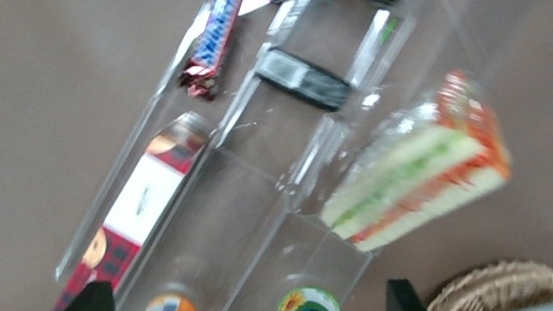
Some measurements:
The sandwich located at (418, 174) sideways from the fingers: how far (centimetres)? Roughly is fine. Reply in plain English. 9 cm to the right or so.
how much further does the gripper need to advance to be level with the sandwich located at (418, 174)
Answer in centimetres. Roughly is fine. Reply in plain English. 12 cm more.
